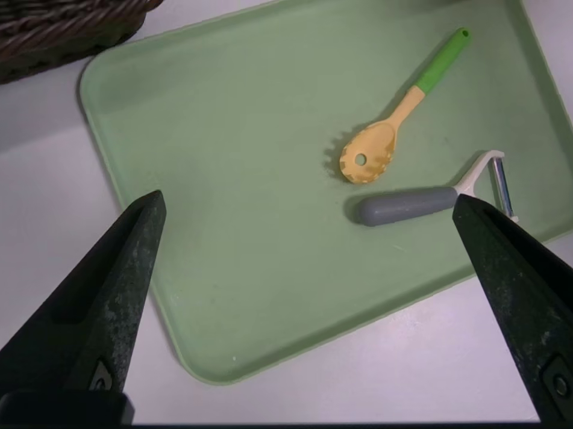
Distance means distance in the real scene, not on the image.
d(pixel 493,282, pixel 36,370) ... 10.3 cm
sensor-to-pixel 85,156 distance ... 29.5 cm
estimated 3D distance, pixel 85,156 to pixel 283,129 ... 15.7 cm
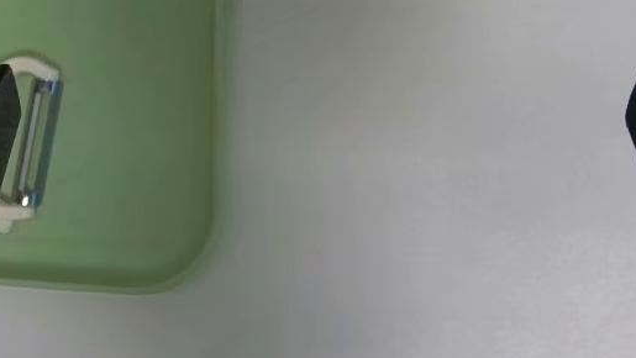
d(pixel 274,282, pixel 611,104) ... 14.0 cm
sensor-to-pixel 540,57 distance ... 29.5 cm
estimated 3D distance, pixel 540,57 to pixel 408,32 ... 4.8 cm
